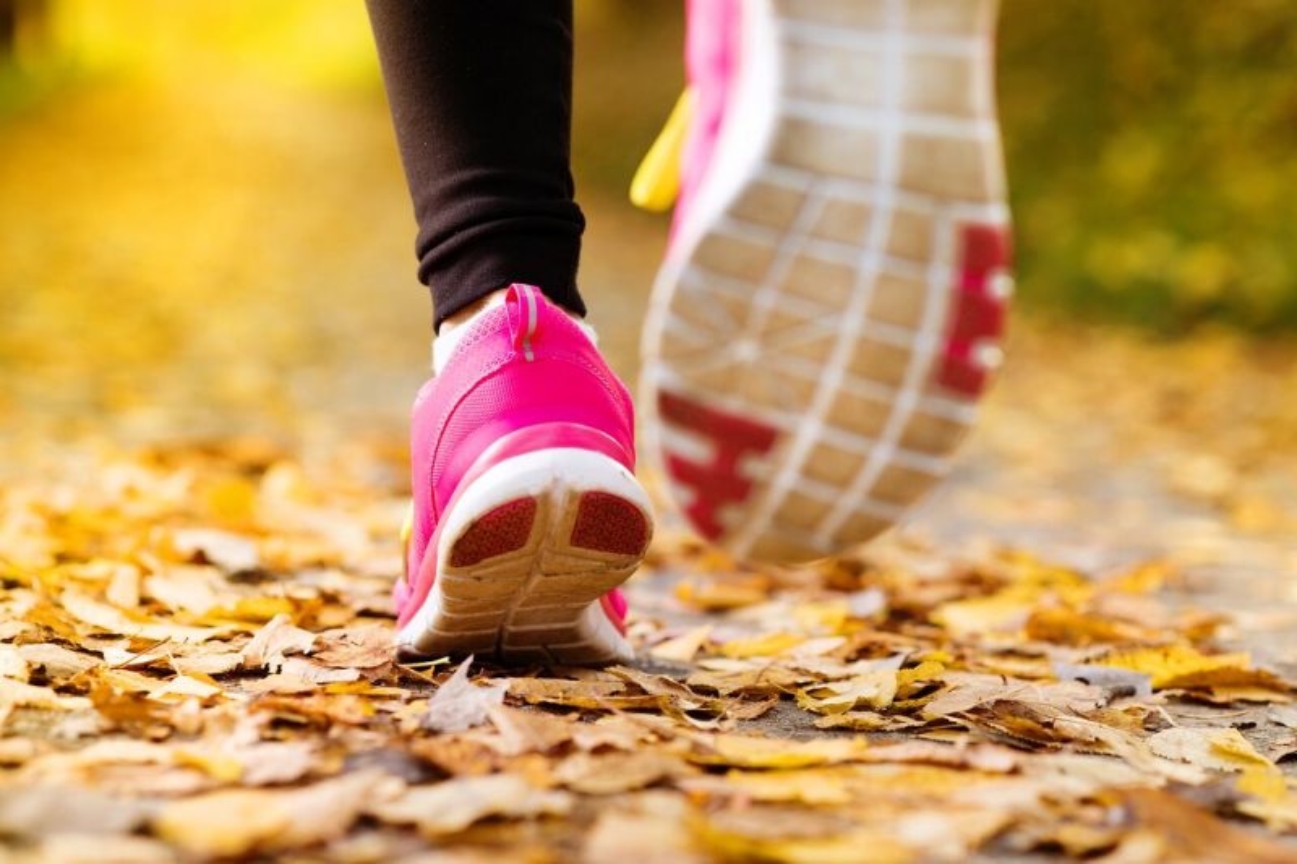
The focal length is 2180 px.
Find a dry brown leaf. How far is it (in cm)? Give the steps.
Pixel: (269, 814)
Endpoints: (159, 834), (396, 795)
Size in the image = √((396 − 159)² + (834 − 795)²) = 240 px
Real size ≈ 6.5 cm
Distance from the camera = focal length × real size / size in the image = 2180 × 6.5 / 240 = 59.0 cm
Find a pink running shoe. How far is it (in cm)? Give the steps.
Pixel: (521, 496)
Endpoints: (514, 658), (530, 286)
Size in the image = √((530 − 514)² + (658 − 286)²) = 372 px
Real size ≈ 12.4 cm
Distance from the camera = focal length × real size / size in the image = 2180 × 12.4 / 372 = 72.7 cm
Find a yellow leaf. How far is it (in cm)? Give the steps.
Pixel: (777, 751)
Endpoints: (688, 754), (866, 748)
Size in the image = √((866 − 688)² + (754 − 748)²) = 178 px
Real size ≈ 5.5 cm
Distance from the camera = focal length × real size / size in the image = 2180 × 5.5 / 178 = 67.4 cm
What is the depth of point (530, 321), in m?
0.720
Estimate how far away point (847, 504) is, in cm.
92.6
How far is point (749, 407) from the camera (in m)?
0.916
